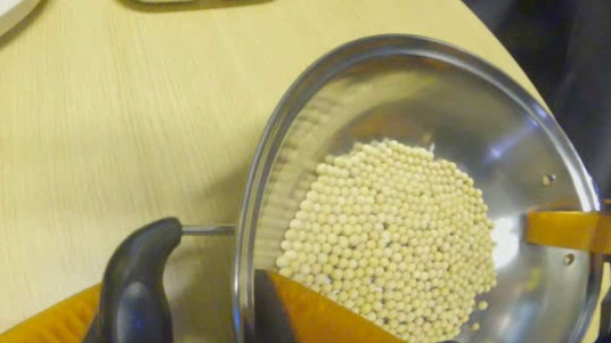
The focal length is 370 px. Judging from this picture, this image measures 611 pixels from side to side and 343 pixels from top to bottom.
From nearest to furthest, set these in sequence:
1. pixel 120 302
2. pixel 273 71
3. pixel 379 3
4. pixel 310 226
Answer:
pixel 120 302, pixel 310 226, pixel 273 71, pixel 379 3

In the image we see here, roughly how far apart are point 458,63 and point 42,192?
26.9 centimetres

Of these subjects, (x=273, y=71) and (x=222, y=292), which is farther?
(x=273, y=71)

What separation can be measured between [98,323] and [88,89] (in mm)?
163

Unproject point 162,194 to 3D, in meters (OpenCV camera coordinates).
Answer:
(-0.074, 0.015, 0.180)

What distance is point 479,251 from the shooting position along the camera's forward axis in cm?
24.9

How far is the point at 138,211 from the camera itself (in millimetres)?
171

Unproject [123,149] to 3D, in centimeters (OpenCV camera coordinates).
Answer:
(-9.9, -1.2, 18.2)

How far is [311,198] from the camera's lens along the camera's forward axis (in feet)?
0.695

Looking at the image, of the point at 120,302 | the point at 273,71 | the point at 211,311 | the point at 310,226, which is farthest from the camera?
the point at 273,71

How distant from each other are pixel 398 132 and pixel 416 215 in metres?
0.065

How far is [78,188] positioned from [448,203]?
242 mm

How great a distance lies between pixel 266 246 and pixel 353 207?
67 mm

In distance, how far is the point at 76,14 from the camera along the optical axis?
20.8 centimetres

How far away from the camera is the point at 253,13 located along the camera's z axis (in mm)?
276

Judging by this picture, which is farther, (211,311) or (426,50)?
(426,50)

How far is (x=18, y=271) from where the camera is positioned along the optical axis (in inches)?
5.11

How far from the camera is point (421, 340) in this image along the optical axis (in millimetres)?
202

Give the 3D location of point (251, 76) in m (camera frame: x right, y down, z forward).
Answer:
(-0.036, -0.074, 0.241)

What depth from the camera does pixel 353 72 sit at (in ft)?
0.629

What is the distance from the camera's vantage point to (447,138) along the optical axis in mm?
260

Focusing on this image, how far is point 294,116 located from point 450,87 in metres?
0.139

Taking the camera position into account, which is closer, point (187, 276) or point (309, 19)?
point (187, 276)
